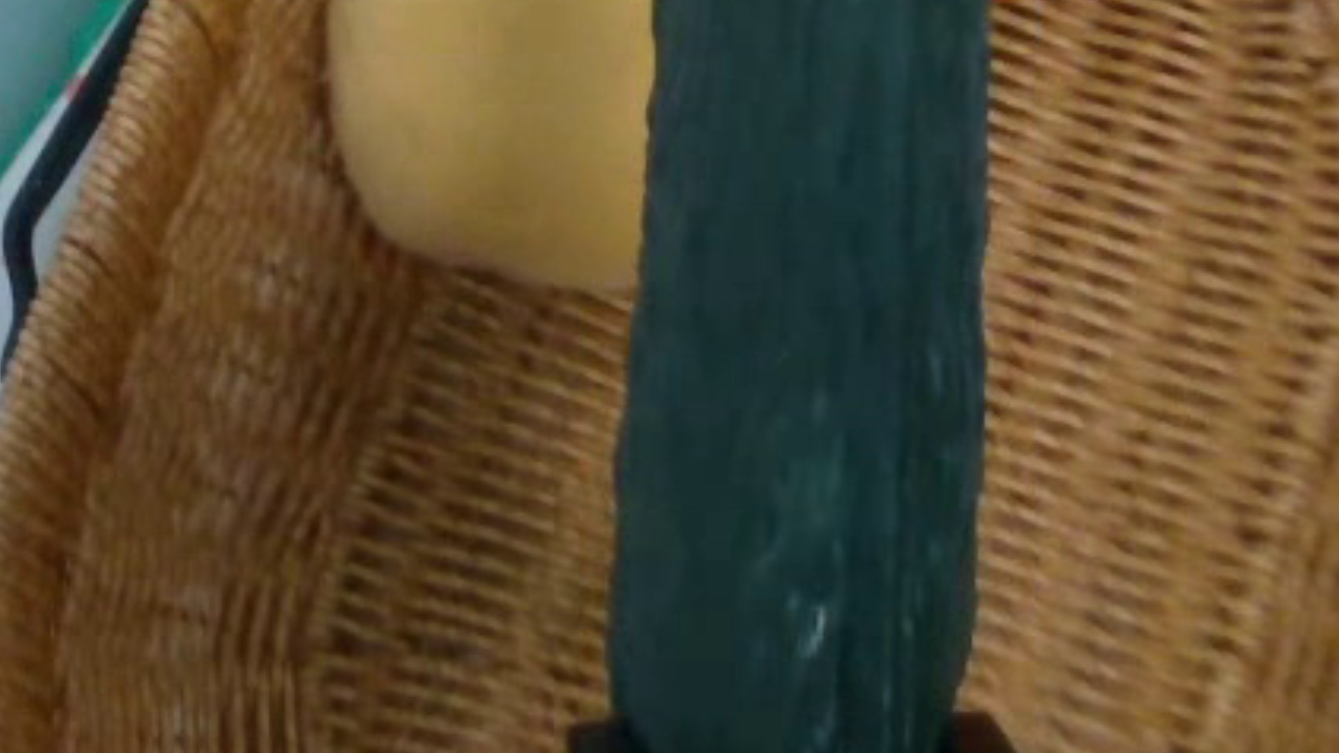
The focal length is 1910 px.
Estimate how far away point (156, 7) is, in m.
0.334
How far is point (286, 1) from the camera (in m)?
0.356
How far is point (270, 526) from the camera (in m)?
0.372
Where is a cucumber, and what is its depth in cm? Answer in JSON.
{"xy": [805, 403], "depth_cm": 17.5}
